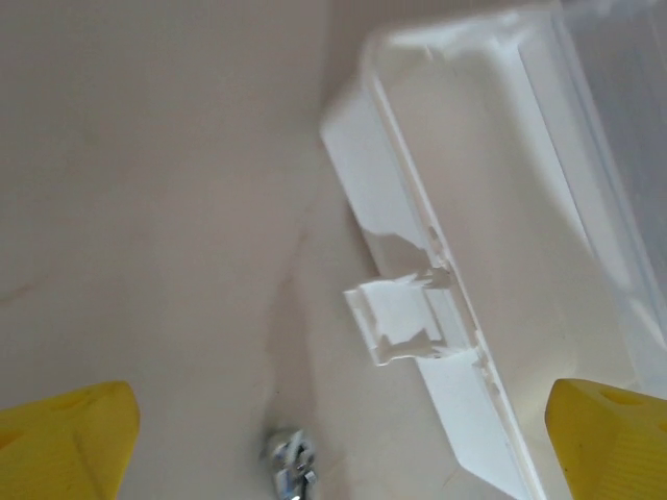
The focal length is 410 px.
So how far away from us is the spot at (514,274) in this picture? No need to be exact. Roughly 30 cm.
Would you say the spot at (359,449) is behind the spot at (627,483), depth-wise, from the camera's view? Yes.
I want to know how far the spot at (238,226) is from the camera. No need to be exact. Roughly 22 cm.
Tell me the distance from the viewpoint to the spot at (370,104). No need to be exact. Roughly 19 cm.
Estimate the distance that separates the spot at (514,274) and the spot at (54,315). No need to be exact. Roughly 28 cm.
Need depth of the spot at (54,315) from the camera. No need to be exact. Roughly 18 cm.
What's the depth to the spot at (229,86)? No need to be exact. Roughly 22 cm.
